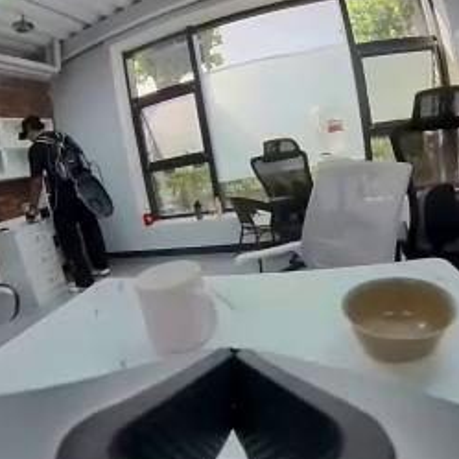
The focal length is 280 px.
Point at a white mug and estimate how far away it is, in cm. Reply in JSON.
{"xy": [177, 305], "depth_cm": 29.8}
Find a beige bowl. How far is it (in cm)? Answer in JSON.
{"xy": [397, 319], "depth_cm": 28.6}
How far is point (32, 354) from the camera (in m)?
0.325
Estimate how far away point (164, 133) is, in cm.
322.0
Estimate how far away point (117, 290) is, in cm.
53.0
